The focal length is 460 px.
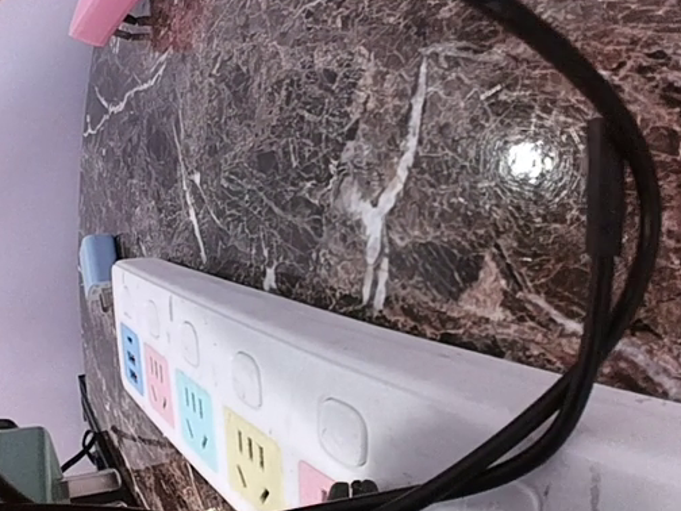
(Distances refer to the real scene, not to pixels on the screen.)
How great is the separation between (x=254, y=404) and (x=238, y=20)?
0.523 ft

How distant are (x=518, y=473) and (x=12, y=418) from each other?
0.712 meters

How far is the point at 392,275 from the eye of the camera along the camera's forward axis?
0.127m

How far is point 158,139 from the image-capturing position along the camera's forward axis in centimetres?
26.2

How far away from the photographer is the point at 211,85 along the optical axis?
205mm

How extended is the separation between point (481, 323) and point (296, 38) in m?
0.116

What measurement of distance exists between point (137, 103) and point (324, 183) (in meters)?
0.224

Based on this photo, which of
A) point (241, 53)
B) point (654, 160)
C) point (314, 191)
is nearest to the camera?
point (654, 160)

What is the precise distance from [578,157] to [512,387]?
0.048 metres

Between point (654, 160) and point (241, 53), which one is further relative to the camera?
point (241, 53)

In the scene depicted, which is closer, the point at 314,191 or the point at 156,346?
the point at 314,191

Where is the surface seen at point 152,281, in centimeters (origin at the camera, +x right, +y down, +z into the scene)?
(-8.3, 1.1, 19.3)

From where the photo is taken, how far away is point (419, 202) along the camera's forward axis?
4.65 inches

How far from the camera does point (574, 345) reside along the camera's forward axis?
8.8 cm

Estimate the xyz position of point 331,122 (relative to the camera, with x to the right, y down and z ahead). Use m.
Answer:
(-0.003, -0.042, 0.142)

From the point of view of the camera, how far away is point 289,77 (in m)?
0.157

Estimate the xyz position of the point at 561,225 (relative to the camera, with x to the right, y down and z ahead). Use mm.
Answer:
(46, -7, 89)

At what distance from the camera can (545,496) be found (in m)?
0.061

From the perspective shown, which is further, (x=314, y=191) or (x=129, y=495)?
(x=129, y=495)

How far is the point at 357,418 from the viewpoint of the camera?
0.316 feet

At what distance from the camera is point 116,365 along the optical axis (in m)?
0.386

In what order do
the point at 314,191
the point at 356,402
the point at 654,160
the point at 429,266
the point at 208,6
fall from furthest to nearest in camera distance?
the point at 208,6 → the point at 314,191 → the point at 429,266 → the point at 356,402 → the point at 654,160

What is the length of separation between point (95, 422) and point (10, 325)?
173 mm
